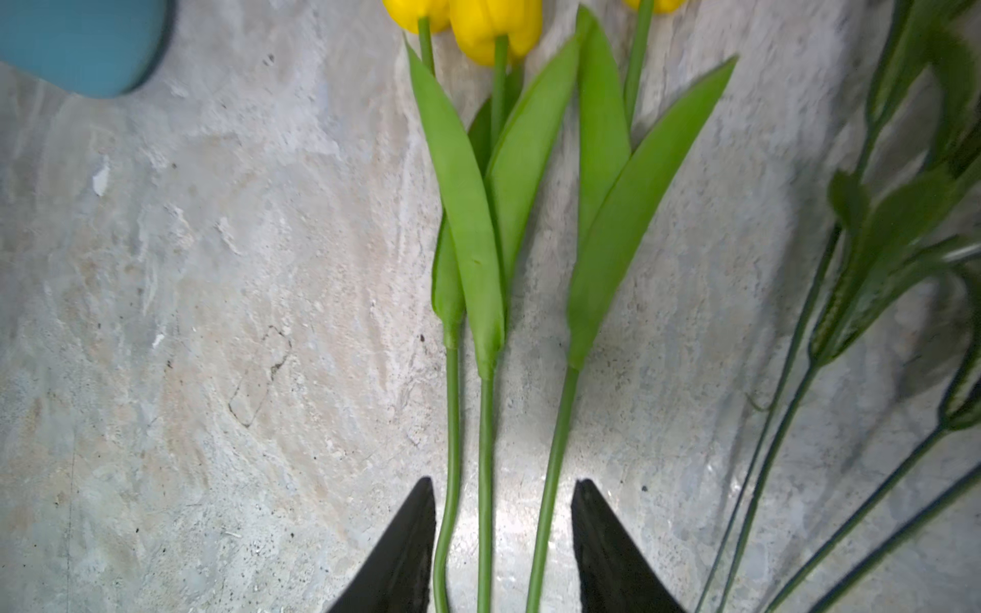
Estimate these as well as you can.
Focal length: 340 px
Is a leftward move in the image the correct choice for getting from the blue vase at [97, 56] to the yellow tulip at [482, 20]? no
To list the fuzzy green stem at [563, 420] after the blue vase at [97, 56] when naming things across the image from one edge to the other, which edge, right or left, do you begin at? left
If y grows downward from the top of the photo, does the fuzzy green stem at [563, 420] have a bigger y than the blue vase at [97, 56]? yes
Would the blue vase at [97, 56] need a longer hook than the yellow tulip at [482, 20] to pull it in to the camera? yes
If you moved straight from the lens to each object at the same pace, which trip, to the blue vase at [97, 56] or the yellow tulip at [482, 20], would be slower? the blue vase
